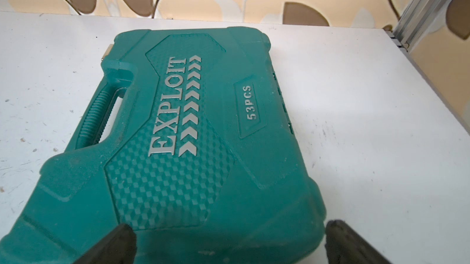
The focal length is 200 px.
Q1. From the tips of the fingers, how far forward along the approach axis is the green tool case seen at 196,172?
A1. Approximately 4.4 cm.

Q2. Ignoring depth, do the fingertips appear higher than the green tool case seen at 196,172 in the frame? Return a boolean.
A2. False.

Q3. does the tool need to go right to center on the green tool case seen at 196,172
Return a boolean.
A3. false

